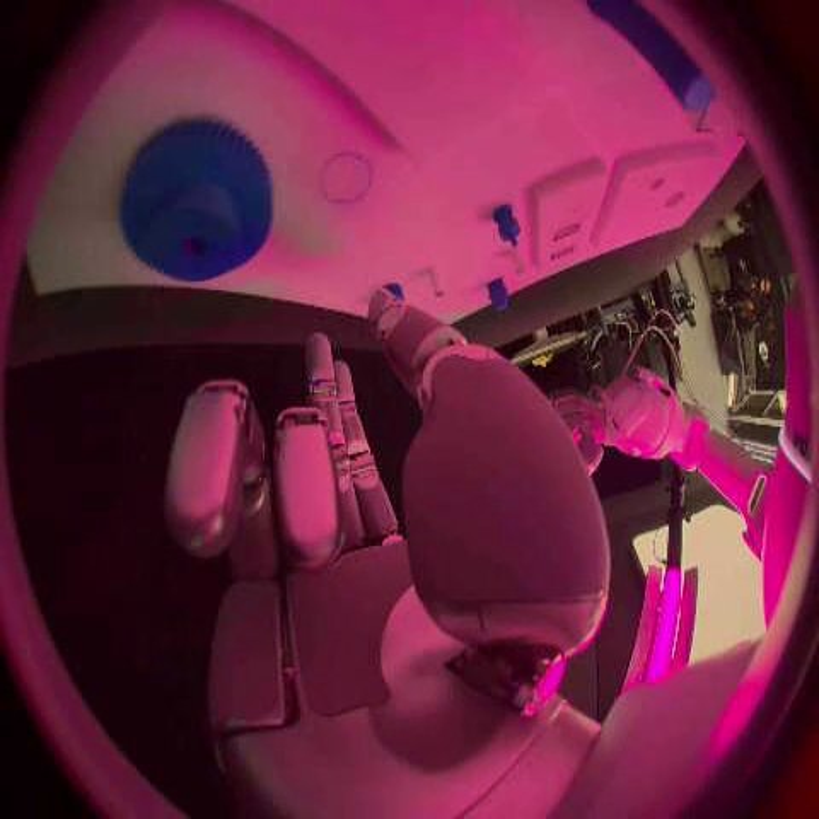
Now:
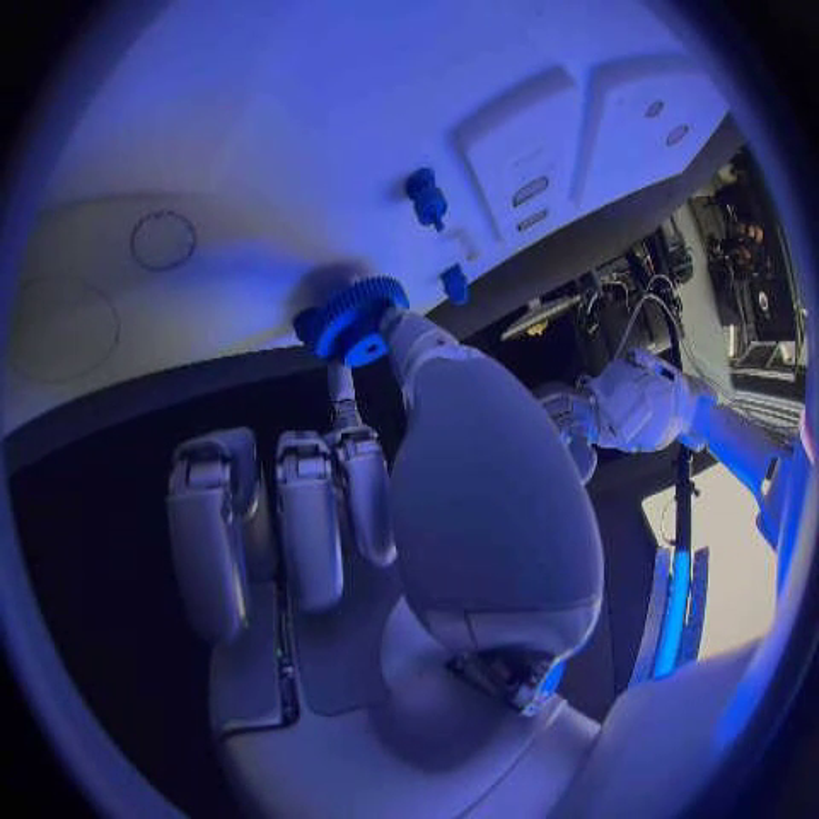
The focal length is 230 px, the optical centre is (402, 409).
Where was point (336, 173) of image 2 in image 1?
[464, 190]
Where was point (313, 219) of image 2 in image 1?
[436, 214]
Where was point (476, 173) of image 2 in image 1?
[539, 214]
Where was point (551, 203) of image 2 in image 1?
[578, 243]
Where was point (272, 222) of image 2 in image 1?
[414, 205]
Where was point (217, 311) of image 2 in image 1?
[337, 257]
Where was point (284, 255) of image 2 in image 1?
[406, 232]
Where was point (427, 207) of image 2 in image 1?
[507, 229]
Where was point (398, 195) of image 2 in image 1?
[488, 216]
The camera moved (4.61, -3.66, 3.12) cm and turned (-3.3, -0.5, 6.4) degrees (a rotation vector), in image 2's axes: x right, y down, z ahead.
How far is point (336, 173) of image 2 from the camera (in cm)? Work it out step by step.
Match in image 1: (464, 190)
Lens distortion: too large to triangulate
Estimated depth ≈ 6.2 cm
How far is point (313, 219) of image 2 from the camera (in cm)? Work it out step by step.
Match in image 1: (436, 214)
Lens distortion: too large to triangulate
Estimated depth ≈ 7.7 cm
